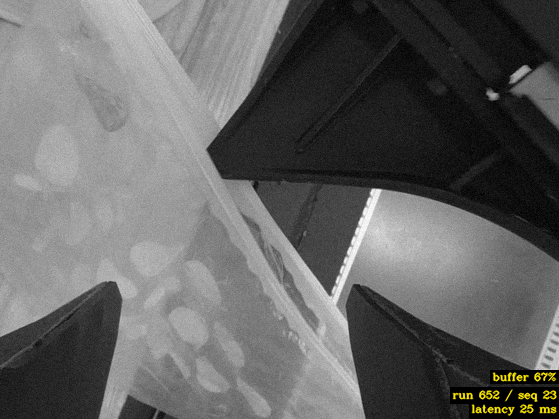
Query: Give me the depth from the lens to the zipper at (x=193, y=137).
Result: 167 millimetres.
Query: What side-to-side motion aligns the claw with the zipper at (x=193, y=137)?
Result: Left: 15 millimetres.
